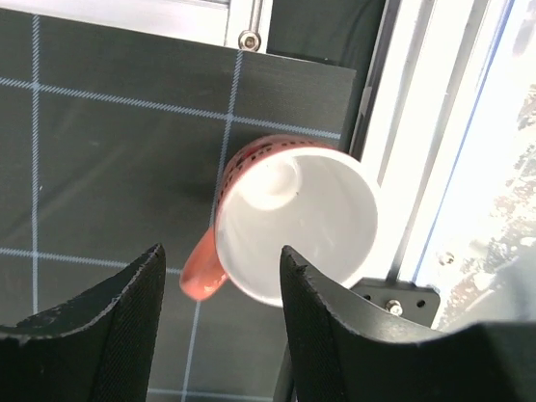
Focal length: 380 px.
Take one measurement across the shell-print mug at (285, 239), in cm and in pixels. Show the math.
Real size ≈ 6.9 cm
Endpoints: (260, 301), (325, 145)
Apparent size = √((325 - 260)² + (301 - 145)²) = 169 px
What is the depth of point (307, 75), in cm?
21.8
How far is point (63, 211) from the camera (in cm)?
23.5
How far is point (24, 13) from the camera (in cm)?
19.9
